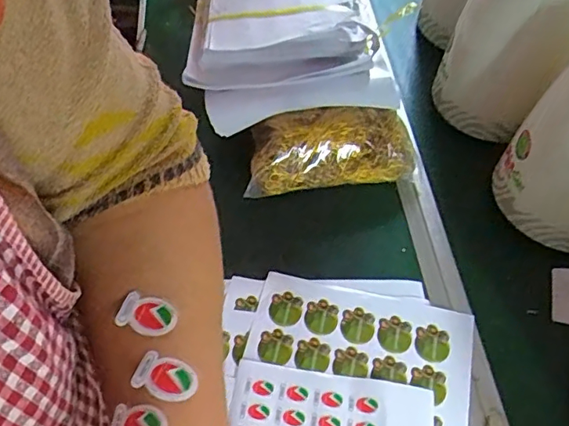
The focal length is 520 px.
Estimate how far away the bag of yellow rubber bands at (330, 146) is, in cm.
61.6
